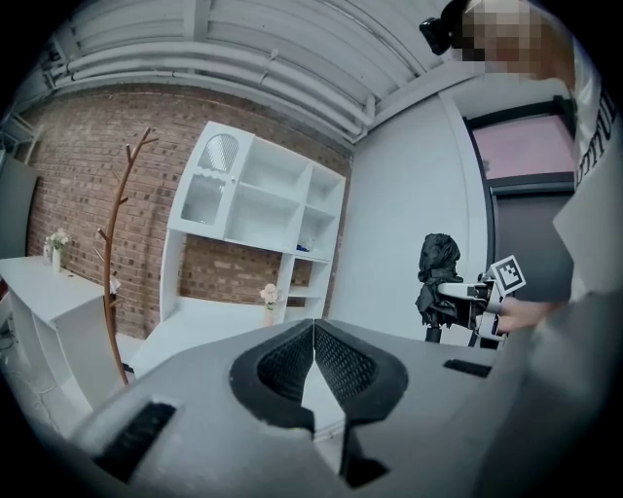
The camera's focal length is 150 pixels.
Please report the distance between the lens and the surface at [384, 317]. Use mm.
904

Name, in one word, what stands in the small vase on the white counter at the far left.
Flowers

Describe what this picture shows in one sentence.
A fisheye view over a gripper shows a room with a brick wall, white shelving furniture, a brown wooden coat stand and a person at the right whose face is pixelated.

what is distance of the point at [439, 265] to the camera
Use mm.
269

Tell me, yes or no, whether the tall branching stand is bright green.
No, it is brown.

